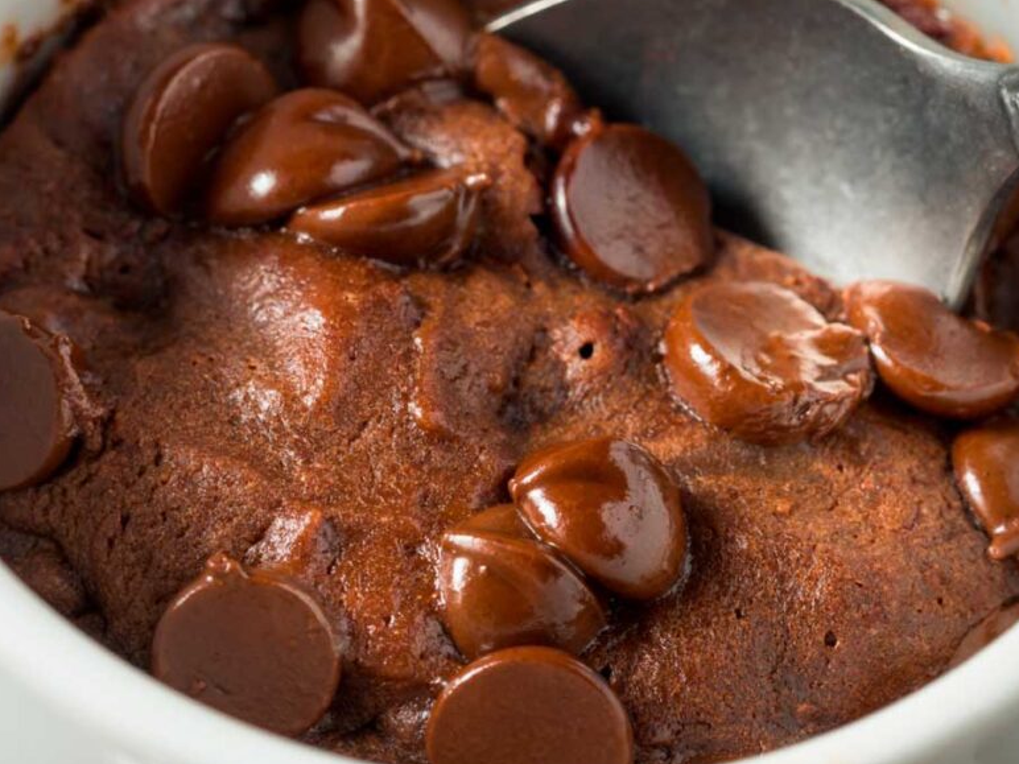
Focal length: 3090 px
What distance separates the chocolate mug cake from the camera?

0.20 m

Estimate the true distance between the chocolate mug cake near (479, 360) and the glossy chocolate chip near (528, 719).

0.03 m

